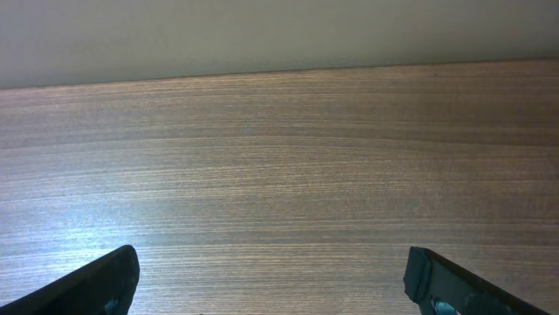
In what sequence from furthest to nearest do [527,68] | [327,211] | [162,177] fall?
[527,68] → [162,177] → [327,211]

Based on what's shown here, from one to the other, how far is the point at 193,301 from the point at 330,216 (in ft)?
0.56

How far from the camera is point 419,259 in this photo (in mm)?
90

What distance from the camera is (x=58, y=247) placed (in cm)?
31.7

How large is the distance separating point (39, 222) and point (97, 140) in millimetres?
115

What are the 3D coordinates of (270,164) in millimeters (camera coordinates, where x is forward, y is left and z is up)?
(349, 8, -9)

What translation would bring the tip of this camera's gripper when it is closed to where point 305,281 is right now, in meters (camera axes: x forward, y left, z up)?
(0.199, -0.030, -0.094)

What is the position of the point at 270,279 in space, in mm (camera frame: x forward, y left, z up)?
(296, 7, -128)

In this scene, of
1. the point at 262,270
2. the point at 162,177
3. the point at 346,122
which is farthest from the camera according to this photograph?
the point at 346,122

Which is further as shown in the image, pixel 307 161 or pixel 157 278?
pixel 307 161

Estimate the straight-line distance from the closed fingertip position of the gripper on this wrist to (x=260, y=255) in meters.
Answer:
0.22

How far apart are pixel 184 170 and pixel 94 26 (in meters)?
0.20

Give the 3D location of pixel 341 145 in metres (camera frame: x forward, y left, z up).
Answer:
(0.356, -0.082, 0.014)

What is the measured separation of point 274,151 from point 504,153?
0.926 ft

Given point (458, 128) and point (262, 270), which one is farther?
point (458, 128)

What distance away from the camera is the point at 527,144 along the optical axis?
0.35m

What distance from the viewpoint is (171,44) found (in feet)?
1.21

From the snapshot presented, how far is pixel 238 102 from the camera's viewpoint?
388mm

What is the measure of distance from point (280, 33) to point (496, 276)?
36.5 centimetres

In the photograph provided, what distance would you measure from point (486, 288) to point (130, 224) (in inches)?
13.44

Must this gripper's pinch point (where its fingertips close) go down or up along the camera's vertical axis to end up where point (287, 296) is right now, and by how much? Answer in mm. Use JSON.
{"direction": "down", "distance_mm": 107}

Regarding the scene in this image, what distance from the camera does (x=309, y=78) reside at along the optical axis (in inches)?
15.76

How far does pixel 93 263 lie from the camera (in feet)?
0.25

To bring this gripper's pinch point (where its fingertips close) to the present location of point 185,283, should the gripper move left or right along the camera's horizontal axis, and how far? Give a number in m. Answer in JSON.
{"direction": "left", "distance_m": 0.096}

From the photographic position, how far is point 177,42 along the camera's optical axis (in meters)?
0.37

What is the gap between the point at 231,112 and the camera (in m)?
0.38

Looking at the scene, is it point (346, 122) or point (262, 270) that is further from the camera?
point (346, 122)
